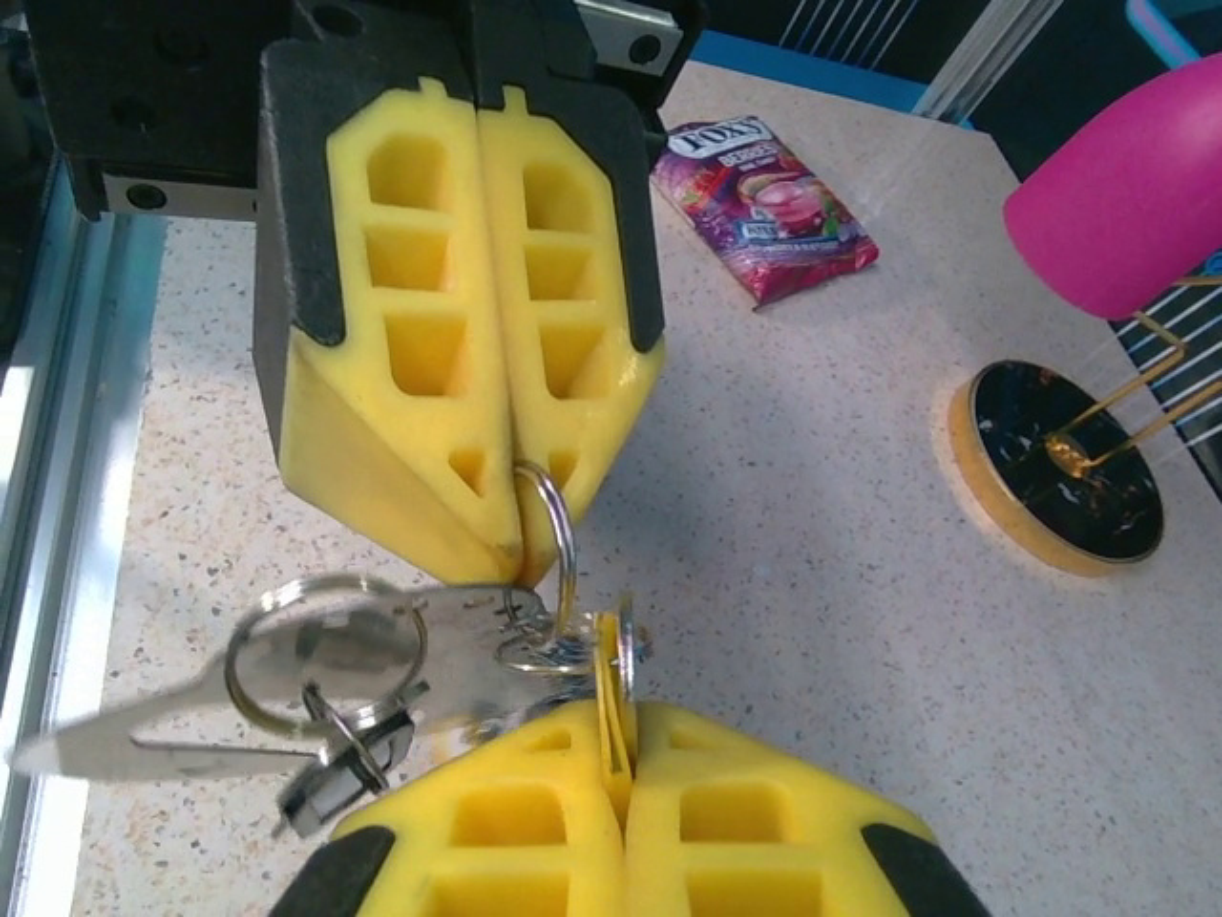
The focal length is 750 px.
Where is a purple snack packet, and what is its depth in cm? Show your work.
Pixel: (774, 224)
Endpoints: (690, 123), (822, 282)
Size in the image = sqrt((822 - 690)^2 + (282 - 123)^2) = 207 px
Actual size ≈ 14.7 cm
Distance = focal length * actual size / size in the image = 750 * 14.7 / 207 = 53.3 cm
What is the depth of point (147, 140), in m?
0.113
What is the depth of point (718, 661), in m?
0.347
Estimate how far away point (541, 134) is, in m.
0.103
